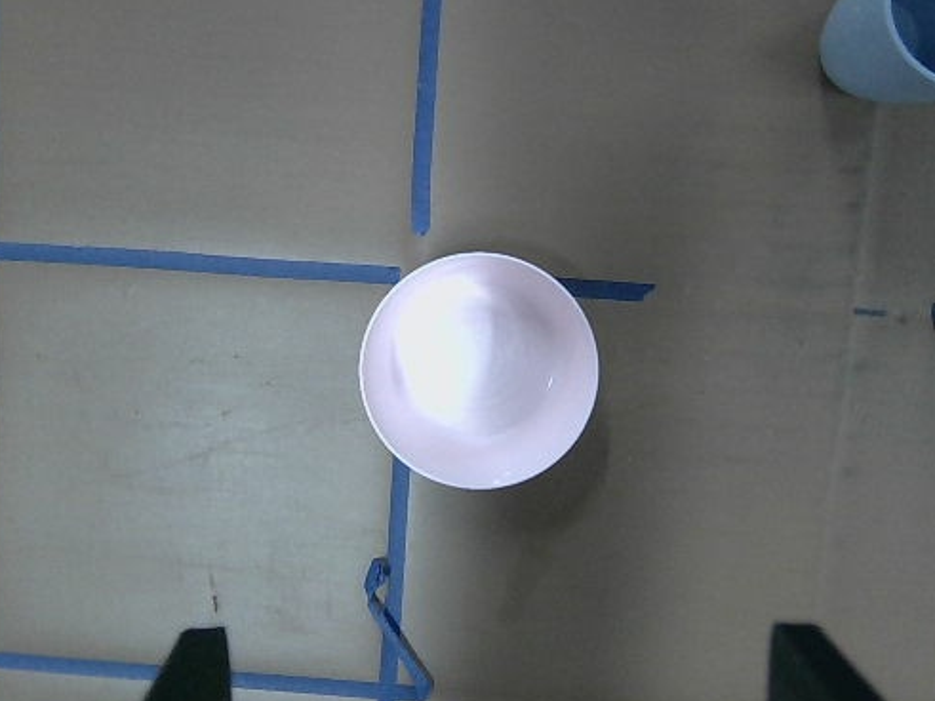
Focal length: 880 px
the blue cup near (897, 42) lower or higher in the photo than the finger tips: higher
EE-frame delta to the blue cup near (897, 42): 17.6 cm right, then 14.8 cm up, then 21.4 cm forward
